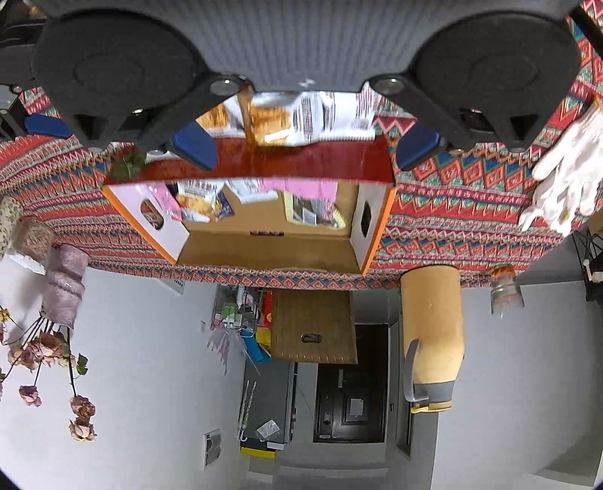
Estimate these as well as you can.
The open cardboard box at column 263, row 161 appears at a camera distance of 25.7 cm.
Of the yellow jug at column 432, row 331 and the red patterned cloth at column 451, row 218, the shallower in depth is the red patterned cloth.
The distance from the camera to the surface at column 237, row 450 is 235.3 cm.
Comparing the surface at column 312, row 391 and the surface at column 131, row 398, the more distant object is the surface at column 312, row 391.
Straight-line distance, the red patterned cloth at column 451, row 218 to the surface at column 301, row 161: 27.2 cm.
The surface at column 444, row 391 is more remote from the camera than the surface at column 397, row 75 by 40.3 cm.
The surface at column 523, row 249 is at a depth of 46.5 cm.
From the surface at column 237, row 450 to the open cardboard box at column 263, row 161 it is 324.0 cm.
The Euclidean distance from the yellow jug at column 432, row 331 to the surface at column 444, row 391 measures 13.5 cm.
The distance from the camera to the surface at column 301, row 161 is 25.5 cm.
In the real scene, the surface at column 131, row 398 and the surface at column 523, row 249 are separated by 159.3 cm, point to point.
